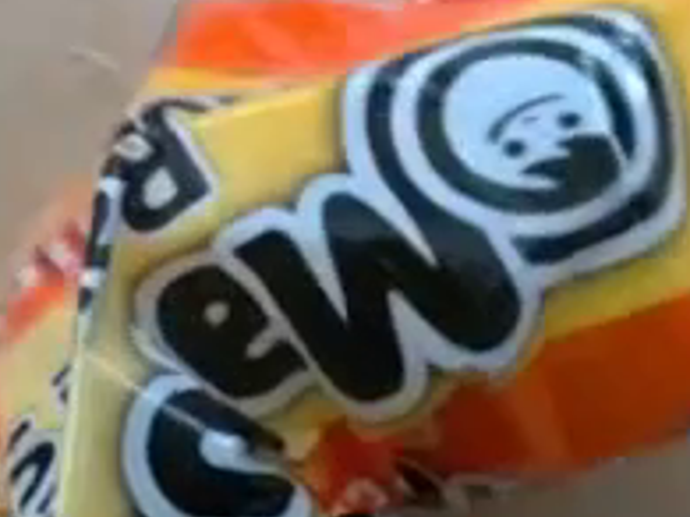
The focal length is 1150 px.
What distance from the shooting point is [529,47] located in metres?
0.080

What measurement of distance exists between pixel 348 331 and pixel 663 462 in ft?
0.215

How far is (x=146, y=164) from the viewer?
8.0 centimetres

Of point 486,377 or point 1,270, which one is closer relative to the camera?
point 486,377

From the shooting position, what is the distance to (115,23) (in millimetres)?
195

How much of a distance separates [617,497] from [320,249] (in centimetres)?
6.8

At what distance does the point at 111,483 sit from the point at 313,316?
17 mm

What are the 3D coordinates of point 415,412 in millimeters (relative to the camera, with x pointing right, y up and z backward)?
(4, -10, -81)

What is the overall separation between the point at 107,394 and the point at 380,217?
0.021m

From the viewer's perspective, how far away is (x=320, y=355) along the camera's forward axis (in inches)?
3.08

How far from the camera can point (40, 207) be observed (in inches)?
7.11

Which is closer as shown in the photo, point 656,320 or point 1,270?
point 656,320

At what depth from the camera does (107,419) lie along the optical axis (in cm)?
7.6

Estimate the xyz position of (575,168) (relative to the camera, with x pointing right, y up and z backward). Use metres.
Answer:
(0.013, 0.005, -0.077)

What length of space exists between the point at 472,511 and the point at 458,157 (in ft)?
0.223

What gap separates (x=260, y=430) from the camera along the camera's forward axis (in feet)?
0.258

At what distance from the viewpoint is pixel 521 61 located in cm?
8.0

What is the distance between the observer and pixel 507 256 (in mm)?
76

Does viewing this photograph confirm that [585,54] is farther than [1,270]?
No

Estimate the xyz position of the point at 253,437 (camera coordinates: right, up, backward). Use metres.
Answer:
(-0.006, -0.012, -0.078)
